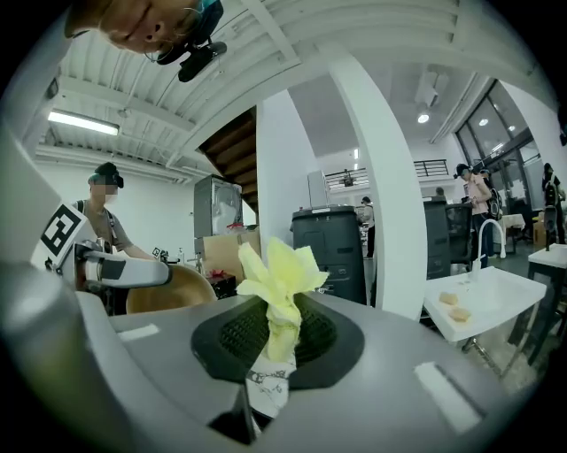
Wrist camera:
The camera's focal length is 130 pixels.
(1) which is deeper the spot at pixel [182, 226] or the spot at pixel [295, 311]
Solution: the spot at pixel [182, 226]
(2) am i right that the spot at pixel [267, 174] is further from camera than the spot at pixel [262, 331]
Solution: yes
(3) Tell me the distance between the spot at pixel [295, 311] and the spot at pixel [225, 131]. In metres, please.
Solution: roughly 2.48 m
(4) depth check: the spot at pixel [225, 131] beyond the spot at pixel [353, 129]?
Solution: no
